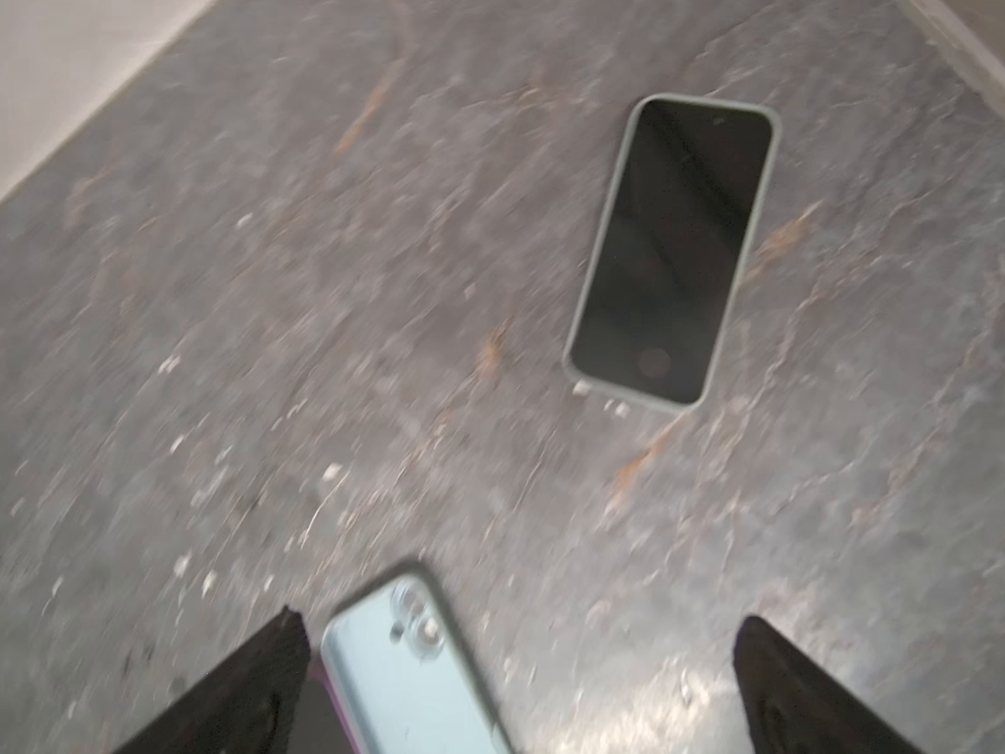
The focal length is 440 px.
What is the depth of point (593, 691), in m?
0.225
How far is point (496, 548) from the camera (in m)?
0.243
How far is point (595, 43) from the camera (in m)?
0.256
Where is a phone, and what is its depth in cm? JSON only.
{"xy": [684, 202], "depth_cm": 22.7}
